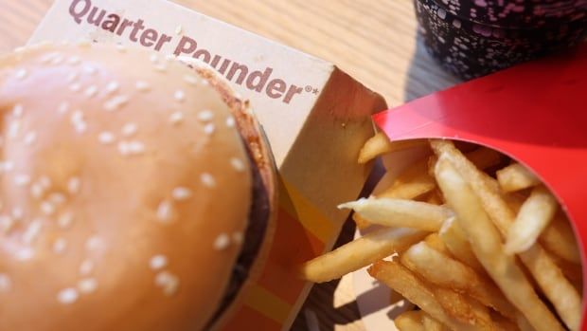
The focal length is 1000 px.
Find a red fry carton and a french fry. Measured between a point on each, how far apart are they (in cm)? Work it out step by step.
Red fry carton: at (518, 126), depth ~ 40.0 cm
French fry: at (360, 253), depth ~ 40.3 cm
Gap across the image ~ 8.1 cm
Depth gap = 40.3 - 40.0 = 0.3 cm
Distance = sqrt(gap across the image**2 + depth gap**2) = sqrt(8.1**2 + 0.3**2) = 8.1 cm
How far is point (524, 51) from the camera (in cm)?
42.3
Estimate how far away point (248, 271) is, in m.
0.377
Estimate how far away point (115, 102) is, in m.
0.365
